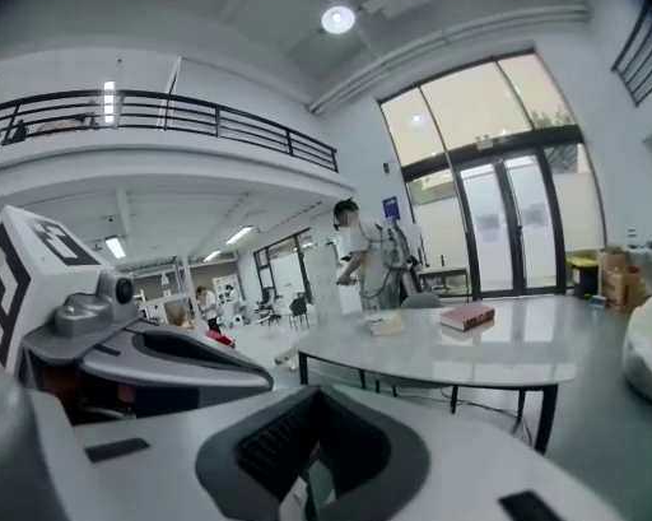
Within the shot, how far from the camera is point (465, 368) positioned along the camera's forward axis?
454mm

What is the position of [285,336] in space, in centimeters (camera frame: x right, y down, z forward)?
(-83.4, 157.0, 370.4)

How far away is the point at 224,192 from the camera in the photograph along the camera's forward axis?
108.22 inches

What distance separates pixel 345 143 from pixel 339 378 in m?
4.352

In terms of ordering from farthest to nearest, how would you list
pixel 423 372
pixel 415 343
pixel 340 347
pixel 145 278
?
pixel 145 278 > pixel 340 347 > pixel 415 343 > pixel 423 372

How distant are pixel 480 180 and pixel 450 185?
21.84 inches

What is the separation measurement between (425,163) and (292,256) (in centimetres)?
371.1

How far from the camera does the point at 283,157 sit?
2687 mm

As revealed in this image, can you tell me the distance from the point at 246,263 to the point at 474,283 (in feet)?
17.920

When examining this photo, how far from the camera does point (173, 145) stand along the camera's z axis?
157.6cm

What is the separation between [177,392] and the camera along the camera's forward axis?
0.059m

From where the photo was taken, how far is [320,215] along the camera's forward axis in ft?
14.434

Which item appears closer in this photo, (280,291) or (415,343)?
(415,343)

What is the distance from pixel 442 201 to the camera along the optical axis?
3.232m

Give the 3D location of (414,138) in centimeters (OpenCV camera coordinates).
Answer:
(167.8, -238.9, 328.7)

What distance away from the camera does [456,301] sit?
2734 mm

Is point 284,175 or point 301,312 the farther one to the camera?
point 301,312

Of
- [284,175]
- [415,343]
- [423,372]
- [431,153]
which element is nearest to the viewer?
[423,372]

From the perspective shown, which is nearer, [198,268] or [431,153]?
[431,153]

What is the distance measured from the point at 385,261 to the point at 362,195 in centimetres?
267.7

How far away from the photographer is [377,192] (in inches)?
145.72

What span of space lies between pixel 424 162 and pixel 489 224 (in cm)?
161.6

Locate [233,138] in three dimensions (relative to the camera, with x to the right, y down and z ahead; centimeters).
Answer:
(-126.4, -174.9, 236.9)
